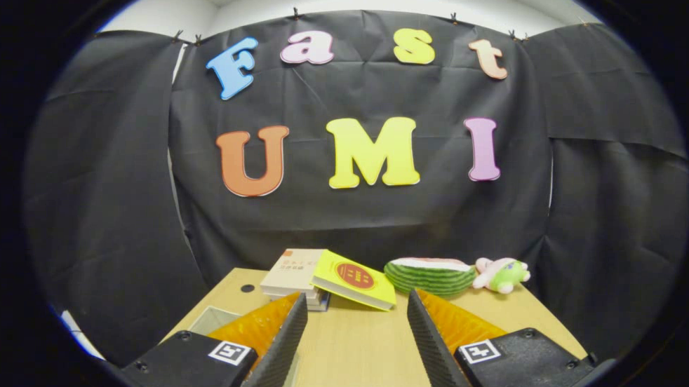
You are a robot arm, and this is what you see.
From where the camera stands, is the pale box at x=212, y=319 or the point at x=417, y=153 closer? pale box at x=212, y=319
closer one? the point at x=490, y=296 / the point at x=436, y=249 point at x=490, y=296
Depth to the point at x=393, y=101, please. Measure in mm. 778
